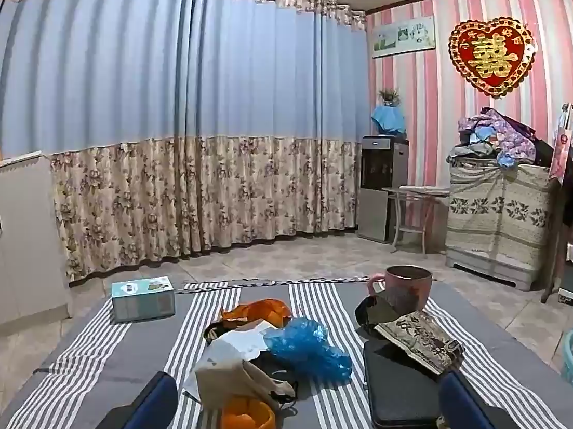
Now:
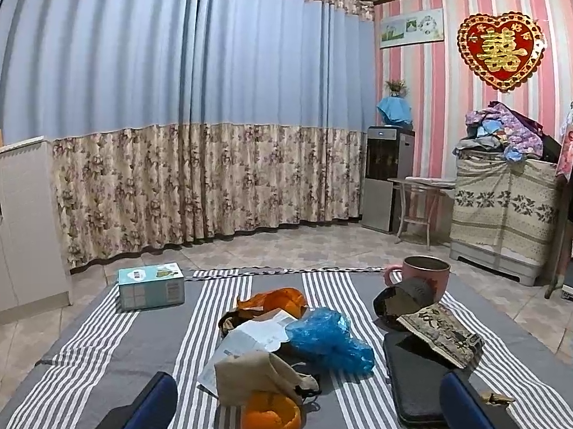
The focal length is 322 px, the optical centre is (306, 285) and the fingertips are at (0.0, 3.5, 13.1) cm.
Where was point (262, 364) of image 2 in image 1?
[237, 370]
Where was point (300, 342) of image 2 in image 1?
[278, 350]
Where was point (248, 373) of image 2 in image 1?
[226, 379]
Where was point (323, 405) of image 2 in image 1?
[300, 410]
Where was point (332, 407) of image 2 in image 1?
[309, 412]
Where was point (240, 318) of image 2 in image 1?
[224, 328]
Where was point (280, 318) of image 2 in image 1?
[262, 328]
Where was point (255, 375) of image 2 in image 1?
[233, 382]
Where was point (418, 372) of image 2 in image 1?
[394, 378]
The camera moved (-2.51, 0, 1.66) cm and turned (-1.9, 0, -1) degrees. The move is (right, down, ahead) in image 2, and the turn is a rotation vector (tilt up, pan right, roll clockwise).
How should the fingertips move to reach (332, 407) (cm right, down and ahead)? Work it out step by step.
In image 1: (309, 412)
Lens distortion: too large to triangulate
Depth by eye ≈ 29.6 cm
Right of the camera ≈ 2.6 cm
Down from the camera ≈ 11.9 cm
Offset = (right, down, depth) - fingertips = (2.6, 11.9, 29.6) - (0.0, 3.5, 13.1) = (2.6, 8.4, 16.5) cm
Between the fingers? no
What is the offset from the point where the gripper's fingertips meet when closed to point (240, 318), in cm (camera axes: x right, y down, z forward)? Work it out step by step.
In image 1: (224, 328)
Lens distortion: too large to triangulate
Depth by eye ≈ 38.2 cm
Right of the camera ≈ -8.0 cm
Down from the camera ≈ 4.1 cm
Offset = (right, down, depth) - fingertips = (-8.0, 4.1, 38.2) - (0.0, 3.5, 13.1) = (-8.0, 0.6, 25.1) cm
Between the fingers? no
